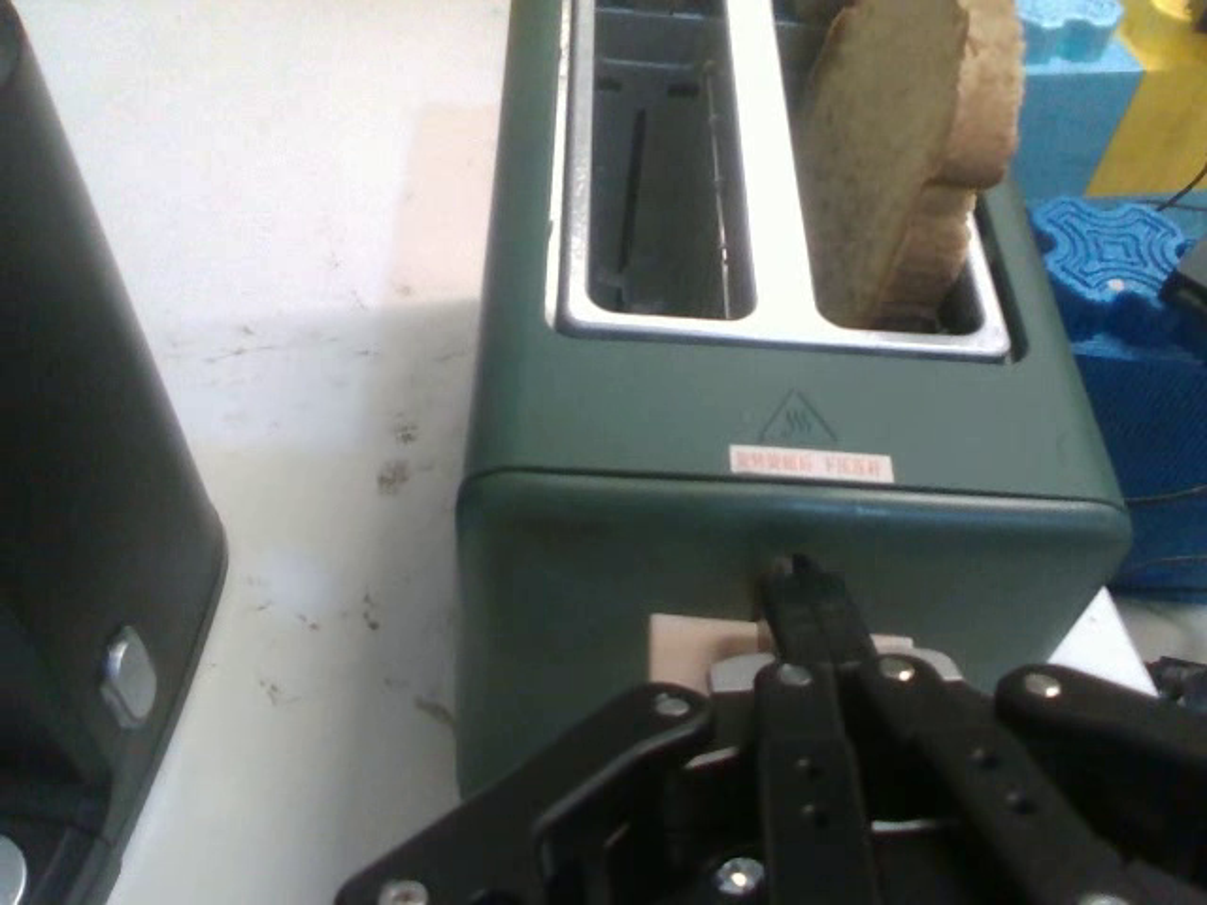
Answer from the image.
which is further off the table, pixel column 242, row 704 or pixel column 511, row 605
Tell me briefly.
Pixel column 511, row 605 is higher.
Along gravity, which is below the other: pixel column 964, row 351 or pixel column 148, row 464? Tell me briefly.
It's pixel column 148, row 464.
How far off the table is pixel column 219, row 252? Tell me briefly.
Its height is 0.0 centimetres.
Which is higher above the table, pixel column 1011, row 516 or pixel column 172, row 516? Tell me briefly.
Pixel column 1011, row 516 is higher.
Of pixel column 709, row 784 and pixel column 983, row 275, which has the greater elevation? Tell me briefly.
It's pixel column 709, row 784.
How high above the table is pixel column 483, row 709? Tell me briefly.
Its height is 7.1 centimetres.
